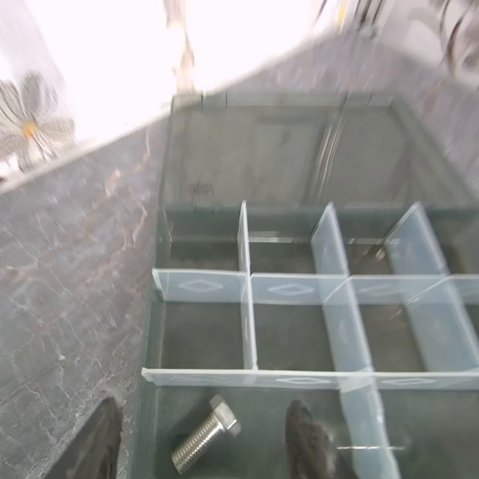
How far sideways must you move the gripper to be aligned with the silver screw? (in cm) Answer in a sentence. Centering the tool tip on the silver screw calls for a sideways translation of 1.4 cm right.
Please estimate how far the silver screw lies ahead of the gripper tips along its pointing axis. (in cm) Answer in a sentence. The fingertips would draw even with the silver screw after a forward move of 6.8 cm.
